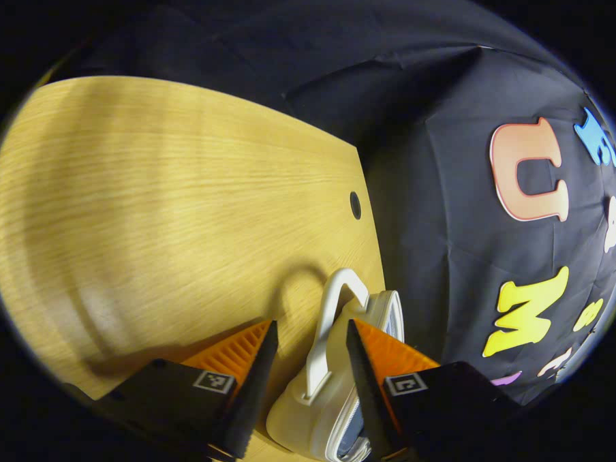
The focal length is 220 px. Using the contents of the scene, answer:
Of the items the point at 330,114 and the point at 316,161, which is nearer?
the point at 316,161

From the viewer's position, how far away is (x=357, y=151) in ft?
1.492

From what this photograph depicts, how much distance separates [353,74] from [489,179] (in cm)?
39.4

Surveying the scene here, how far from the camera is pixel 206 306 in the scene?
11.2 centimetres

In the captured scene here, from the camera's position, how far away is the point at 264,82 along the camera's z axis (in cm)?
35.6

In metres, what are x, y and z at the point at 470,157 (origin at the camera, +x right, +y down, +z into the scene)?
(0.335, -0.177, 0.331)

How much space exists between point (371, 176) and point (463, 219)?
23.6cm

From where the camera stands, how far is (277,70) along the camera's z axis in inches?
12.81

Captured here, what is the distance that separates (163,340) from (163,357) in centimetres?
1.2

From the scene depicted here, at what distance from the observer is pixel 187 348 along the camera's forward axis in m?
0.091

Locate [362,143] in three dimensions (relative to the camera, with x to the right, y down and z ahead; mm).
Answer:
(124, -229, 448)

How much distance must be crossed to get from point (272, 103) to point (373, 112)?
24.4 cm

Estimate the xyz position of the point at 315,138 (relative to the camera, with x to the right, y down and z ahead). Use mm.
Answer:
(9, -145, 274)

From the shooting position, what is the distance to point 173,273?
99mm

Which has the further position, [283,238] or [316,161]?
[316,161]

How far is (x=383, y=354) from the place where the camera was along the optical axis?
0.089m

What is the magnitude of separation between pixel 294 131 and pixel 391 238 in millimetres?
358

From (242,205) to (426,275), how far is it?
1.557 ft

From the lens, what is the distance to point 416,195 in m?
0.418

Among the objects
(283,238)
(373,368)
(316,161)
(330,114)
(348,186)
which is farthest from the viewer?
(330,114)

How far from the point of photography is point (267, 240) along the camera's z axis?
16.9 centimetres

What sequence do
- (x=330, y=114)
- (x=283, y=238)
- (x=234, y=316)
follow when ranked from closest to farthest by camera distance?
1. (x=234, y=316)
2. (x=283, y=238)
3. (x=330, y=114)
